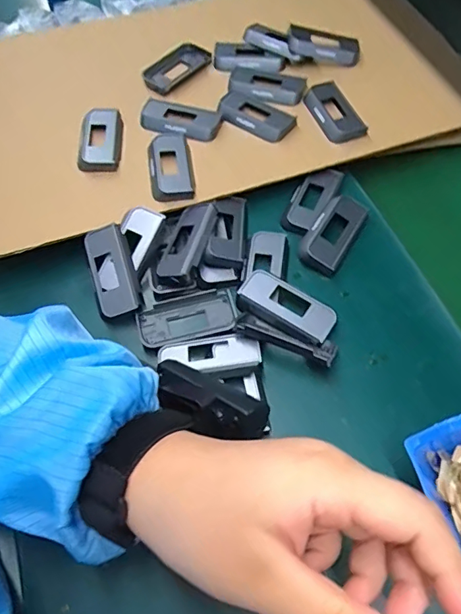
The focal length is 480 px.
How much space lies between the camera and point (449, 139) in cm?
46.5

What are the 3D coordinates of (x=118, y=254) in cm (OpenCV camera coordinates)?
(-9.0, -4.1, 38.7)

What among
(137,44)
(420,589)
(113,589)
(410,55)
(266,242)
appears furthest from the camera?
(137,44)

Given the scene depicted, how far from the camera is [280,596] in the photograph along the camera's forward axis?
171 millimetres

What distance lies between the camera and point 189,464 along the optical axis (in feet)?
0.684

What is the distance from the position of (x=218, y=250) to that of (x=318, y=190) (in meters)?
0.112

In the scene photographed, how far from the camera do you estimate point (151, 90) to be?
0.490m

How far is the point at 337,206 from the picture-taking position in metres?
0.412

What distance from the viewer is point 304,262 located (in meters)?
0.395

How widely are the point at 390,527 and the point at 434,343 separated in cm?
20.5

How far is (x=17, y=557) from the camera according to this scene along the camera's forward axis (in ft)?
0.975

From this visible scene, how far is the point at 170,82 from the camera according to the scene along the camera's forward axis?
489 millimetres

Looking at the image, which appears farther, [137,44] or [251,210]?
[137,44]

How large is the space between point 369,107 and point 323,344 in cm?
24.7

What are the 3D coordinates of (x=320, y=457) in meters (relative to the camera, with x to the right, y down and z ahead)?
(0.037, 0.062, 0.195)

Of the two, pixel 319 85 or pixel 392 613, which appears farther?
pixel 319 85

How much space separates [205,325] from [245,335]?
1.59 inches

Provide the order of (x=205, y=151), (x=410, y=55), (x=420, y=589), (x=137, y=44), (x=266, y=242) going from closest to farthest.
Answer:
(x=420, y=589), (x=266, y=242), (x=205, y=151), (x=410, y=55), (x=137, y=44)

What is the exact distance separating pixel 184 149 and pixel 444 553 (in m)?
0.372

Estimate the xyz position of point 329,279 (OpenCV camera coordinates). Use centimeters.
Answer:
(8.0, -2.2, 38.9)

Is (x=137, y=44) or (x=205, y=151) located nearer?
(x=205, y=151)

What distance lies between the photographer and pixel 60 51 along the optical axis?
0.547m

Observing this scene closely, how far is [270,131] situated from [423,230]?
165 millimetres
